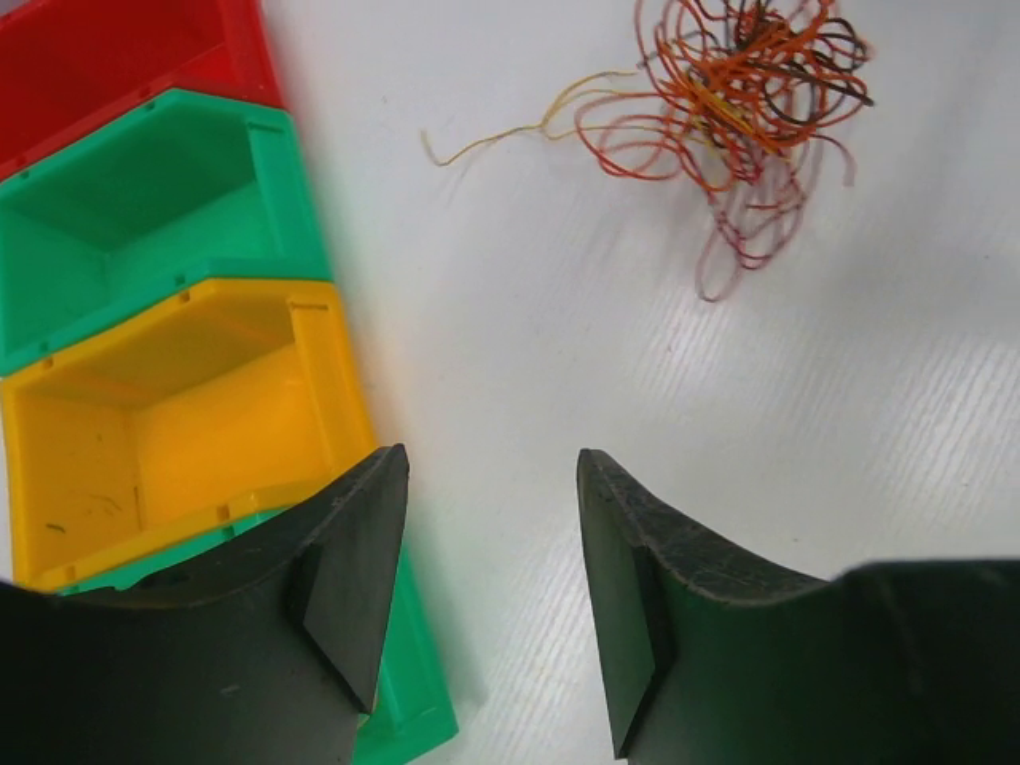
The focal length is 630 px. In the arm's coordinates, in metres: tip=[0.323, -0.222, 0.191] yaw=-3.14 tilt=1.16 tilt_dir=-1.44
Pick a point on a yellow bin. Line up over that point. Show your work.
Yellow bin: at (176, 418)
Spot straight below the gripper: (602, 507)
Offset right in the image ~ -0.262 m
Offset up in the image ~ 0.059 m
Image right, in the arm's axes = (cos(yaw), sin(yaw)) = (cos(-3.14), sin(-3.14)) = (-1.000, -0.002)
Image up, in the arm's axes = (-sin(yaw), cos(yaw)) = (0.002, -1.000)
Move = offset right * image right + offset up * image up = -0.262 * (-1.000, -0.002) + 0.059 * (0.002, -1.000) = (0.262, -0.058) m
Goal = tip + move = (0.323, -0.222) + (0.262, -0.058) = (0.585, -0.280) m
Length of the move = sqrt(0.262**2 + (-0.058)**2) = 0.268 m
Lined up before moving (within 0.02 m)? 0.268 >= 0.02, so no
